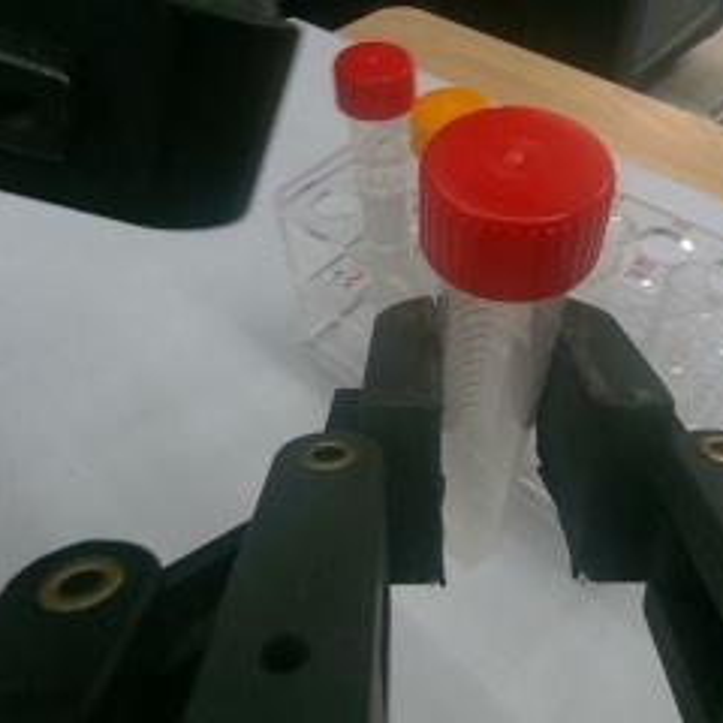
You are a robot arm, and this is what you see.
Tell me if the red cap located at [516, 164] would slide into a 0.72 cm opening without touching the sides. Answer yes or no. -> no
